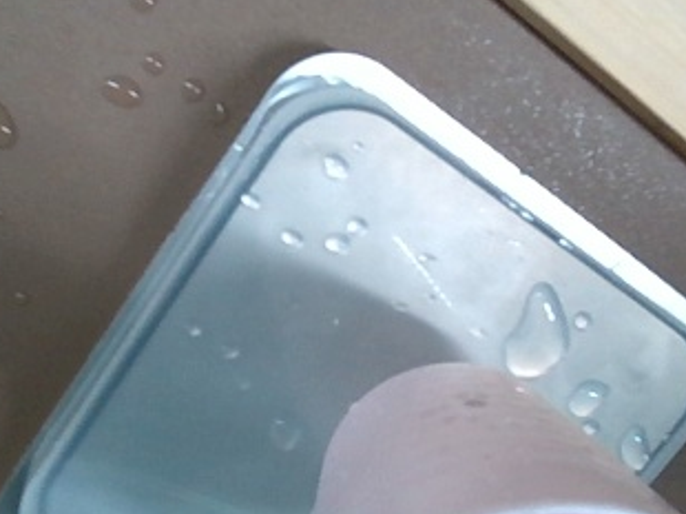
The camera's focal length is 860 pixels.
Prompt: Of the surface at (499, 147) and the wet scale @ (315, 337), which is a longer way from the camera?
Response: the surface at (499, 147)

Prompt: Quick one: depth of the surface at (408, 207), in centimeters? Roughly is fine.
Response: 20 centimeters

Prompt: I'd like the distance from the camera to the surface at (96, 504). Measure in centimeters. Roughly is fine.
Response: 21 centimeters

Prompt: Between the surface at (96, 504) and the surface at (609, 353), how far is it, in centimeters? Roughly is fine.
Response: 14 centimeters

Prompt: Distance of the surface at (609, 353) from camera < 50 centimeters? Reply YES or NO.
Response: YES

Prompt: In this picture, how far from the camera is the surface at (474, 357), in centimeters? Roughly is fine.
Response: 21 centimeters

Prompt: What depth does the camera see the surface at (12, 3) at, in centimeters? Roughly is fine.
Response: 22 centimeters

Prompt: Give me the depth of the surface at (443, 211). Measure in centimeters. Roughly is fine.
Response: 20 centimeters

